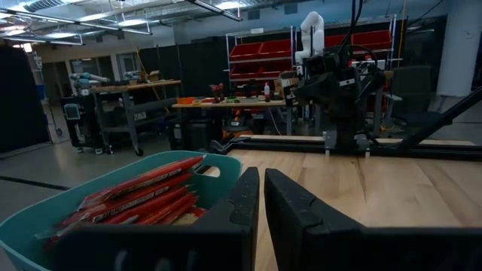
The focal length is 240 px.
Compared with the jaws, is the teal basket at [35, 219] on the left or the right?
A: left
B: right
A
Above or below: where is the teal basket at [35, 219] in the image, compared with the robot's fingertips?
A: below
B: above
A
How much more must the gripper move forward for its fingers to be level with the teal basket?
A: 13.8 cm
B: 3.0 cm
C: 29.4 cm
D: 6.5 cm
A
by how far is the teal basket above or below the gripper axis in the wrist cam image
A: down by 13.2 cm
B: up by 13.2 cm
A
